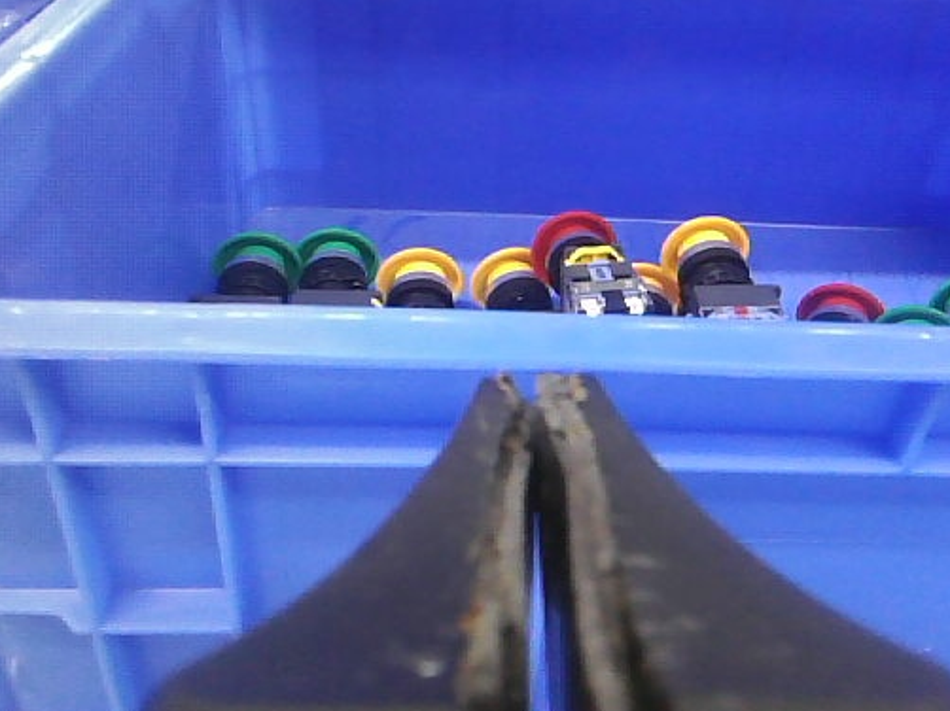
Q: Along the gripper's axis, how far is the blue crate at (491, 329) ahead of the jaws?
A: About 5.1 cm.
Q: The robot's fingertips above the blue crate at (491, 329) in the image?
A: No.
